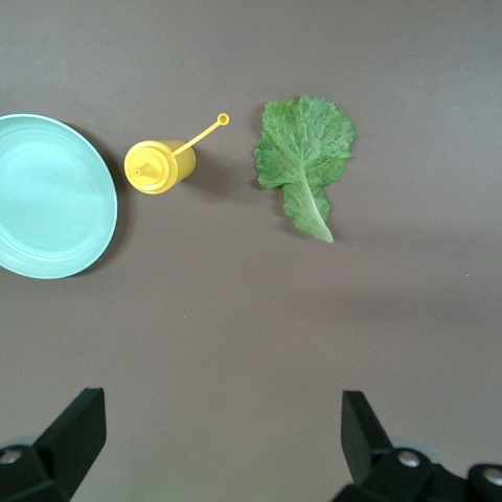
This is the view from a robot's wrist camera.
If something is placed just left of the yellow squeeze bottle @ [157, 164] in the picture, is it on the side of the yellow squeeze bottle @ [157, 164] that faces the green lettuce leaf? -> No.
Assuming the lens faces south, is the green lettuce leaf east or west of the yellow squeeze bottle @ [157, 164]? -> West.
